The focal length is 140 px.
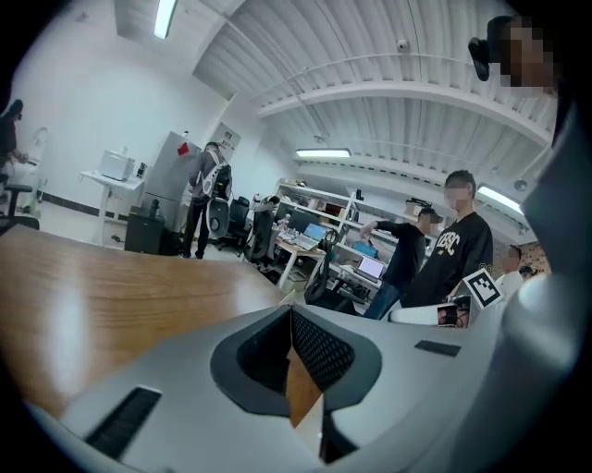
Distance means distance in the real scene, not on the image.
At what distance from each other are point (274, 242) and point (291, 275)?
760mm

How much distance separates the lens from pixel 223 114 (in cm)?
177.3

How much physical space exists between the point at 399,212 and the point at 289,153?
9.777 feet

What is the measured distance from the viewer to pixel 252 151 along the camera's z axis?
2.51 meters

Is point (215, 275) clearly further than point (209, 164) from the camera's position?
No

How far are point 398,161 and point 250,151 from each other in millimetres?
2880

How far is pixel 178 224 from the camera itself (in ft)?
5.95

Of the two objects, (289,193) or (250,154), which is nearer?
(250,154)

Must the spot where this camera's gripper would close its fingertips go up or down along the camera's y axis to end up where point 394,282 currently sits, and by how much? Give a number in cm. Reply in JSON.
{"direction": "down", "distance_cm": 41.6}

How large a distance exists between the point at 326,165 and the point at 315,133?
3.570 feet

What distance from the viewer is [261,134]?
8.162ft

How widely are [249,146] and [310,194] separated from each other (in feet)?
5.80

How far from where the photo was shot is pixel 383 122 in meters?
1.52

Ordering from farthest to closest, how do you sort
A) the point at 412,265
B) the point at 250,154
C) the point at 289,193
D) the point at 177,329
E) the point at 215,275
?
the point at 289,193 > the point at 250,154 > the point at 412,265 > the point at 215,275 > the point at 177,329

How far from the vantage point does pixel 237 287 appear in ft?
1.52

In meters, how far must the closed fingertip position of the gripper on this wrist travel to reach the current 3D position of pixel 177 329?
0.30

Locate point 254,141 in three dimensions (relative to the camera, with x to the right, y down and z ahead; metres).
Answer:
(-0.791, -1.830, 2.442)

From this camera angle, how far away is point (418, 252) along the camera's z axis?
3.555 ft

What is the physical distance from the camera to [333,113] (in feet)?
5.87

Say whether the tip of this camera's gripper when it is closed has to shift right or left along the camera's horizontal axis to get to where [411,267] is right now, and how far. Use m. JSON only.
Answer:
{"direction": "right", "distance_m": 1.093}

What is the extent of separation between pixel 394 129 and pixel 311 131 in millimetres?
1591

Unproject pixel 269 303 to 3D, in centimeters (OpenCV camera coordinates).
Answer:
(-8.8, 24.5, 45.7)

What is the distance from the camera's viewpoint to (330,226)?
2.66m

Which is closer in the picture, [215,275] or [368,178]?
[215,275]

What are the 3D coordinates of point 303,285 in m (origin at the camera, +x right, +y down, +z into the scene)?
(0.155, 0.873, 2.289)

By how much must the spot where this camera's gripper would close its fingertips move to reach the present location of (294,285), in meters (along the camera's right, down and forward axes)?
(-0.009, 0.747, 1.990)

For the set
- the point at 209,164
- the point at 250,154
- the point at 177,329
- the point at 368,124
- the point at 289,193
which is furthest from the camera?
the point at 289,193
